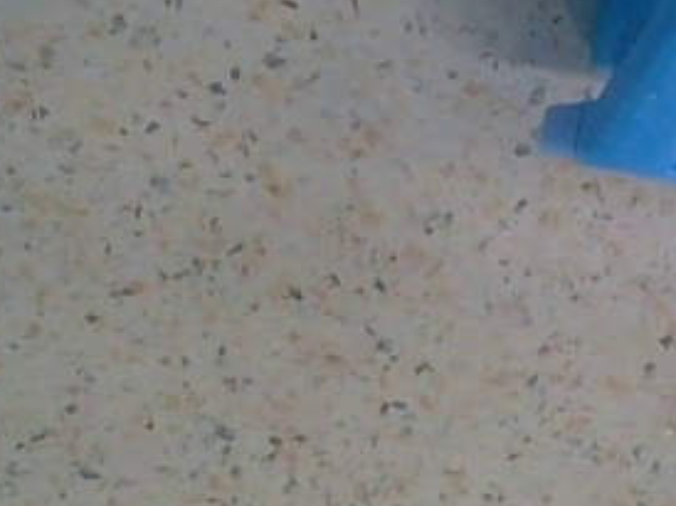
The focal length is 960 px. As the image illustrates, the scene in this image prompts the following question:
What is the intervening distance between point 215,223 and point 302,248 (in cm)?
1.8

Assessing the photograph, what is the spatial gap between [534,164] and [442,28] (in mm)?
33

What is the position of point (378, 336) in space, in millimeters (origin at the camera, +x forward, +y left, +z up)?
(200, -9, -17)

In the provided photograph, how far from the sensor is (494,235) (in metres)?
0.198

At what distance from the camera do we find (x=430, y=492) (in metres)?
0.205

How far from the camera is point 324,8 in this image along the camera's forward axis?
0.625 feet

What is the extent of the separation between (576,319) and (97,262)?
0.099 m

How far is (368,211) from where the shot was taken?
0.196m

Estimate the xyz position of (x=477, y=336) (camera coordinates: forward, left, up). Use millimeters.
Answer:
(201, -30, -18)

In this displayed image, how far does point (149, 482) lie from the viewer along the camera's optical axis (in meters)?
0.203

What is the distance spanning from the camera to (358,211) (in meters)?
0.196

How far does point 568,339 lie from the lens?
20.1 cm

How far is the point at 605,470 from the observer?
206 mm

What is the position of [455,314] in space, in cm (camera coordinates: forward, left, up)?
(20.0, -2.5, -1.3)

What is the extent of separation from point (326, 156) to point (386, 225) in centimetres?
1.8

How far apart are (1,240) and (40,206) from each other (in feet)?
0.034

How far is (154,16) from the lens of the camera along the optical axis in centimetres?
19.0

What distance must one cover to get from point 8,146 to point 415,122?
7.9cm
